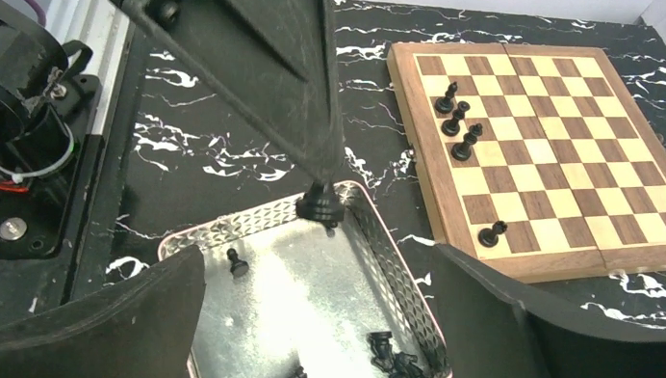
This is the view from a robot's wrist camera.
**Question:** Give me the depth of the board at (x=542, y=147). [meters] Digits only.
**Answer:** 0.44

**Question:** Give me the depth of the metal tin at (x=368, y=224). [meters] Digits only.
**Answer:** 0.37

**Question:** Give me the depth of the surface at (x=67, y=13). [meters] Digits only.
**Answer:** 0.47

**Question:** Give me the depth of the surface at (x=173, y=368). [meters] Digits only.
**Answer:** 0.12

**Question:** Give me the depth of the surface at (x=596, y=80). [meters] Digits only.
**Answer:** 0.51

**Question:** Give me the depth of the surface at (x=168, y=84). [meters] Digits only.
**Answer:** 0.44

